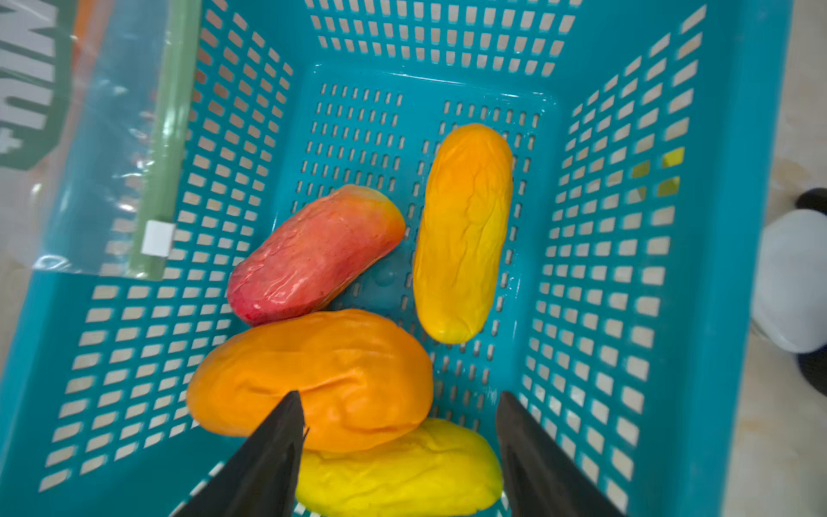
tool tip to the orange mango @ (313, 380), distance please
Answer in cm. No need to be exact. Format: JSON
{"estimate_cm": 6}
